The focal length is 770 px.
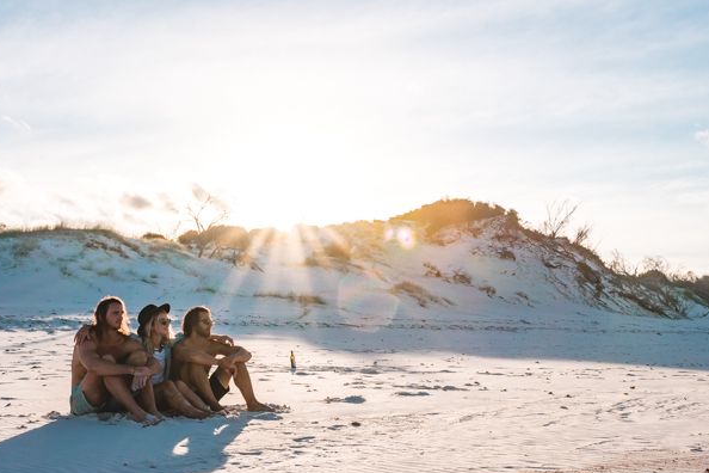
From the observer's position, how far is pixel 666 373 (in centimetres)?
1535

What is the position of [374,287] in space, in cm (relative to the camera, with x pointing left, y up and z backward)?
(-72, -186, -2835)

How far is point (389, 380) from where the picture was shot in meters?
11.9

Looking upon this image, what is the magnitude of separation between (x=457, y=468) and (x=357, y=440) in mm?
1348

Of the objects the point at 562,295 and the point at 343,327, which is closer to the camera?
the point at 343,327

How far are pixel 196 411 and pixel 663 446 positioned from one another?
455 cm

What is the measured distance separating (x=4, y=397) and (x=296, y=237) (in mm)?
24432

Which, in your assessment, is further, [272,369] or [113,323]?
[272,369]

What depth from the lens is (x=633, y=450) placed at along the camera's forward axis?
697 cm

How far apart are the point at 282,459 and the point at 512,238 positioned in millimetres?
34028

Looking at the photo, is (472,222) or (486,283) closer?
(486,283)

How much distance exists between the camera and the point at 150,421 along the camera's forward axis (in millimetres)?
7511

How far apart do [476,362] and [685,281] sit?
40.1 meters

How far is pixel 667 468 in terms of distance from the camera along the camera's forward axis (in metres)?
6.21

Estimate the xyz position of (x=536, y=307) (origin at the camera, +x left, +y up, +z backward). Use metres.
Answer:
(-7.66, -2.99, -32.73)

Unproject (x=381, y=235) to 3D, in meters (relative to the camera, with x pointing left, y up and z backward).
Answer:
(-1.32, 0.03, -38.12)

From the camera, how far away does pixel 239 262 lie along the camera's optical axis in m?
28.4

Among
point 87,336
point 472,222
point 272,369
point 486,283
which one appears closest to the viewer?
point 87,336

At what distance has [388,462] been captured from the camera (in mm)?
6156

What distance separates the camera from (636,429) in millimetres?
8165

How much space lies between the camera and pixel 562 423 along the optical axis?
841 cm

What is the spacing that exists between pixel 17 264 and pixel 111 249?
3.15 m

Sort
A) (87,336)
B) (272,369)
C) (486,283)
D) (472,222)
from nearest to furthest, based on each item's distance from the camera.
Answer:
(87,336) → (272,369) → (486,283) → (472,222)
